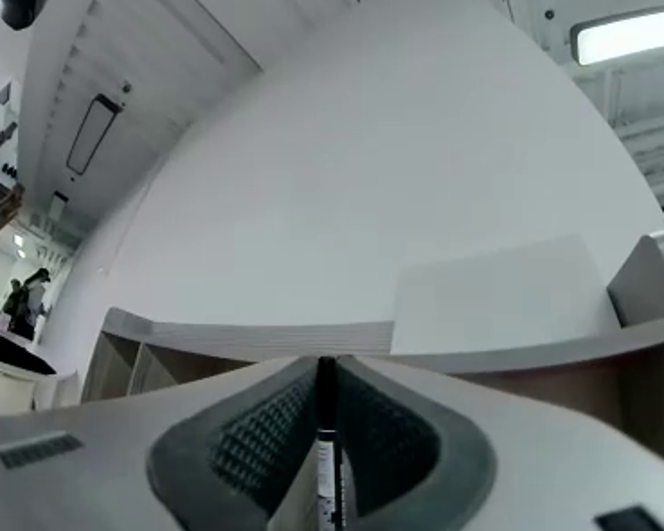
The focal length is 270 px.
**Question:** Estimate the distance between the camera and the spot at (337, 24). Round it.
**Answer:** 101 cm.

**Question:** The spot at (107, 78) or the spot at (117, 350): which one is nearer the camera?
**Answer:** The spot at (117, 350).

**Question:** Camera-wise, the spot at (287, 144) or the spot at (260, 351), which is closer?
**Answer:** The spot at (260, 351).

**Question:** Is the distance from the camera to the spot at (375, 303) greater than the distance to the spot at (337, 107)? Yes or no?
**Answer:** No.

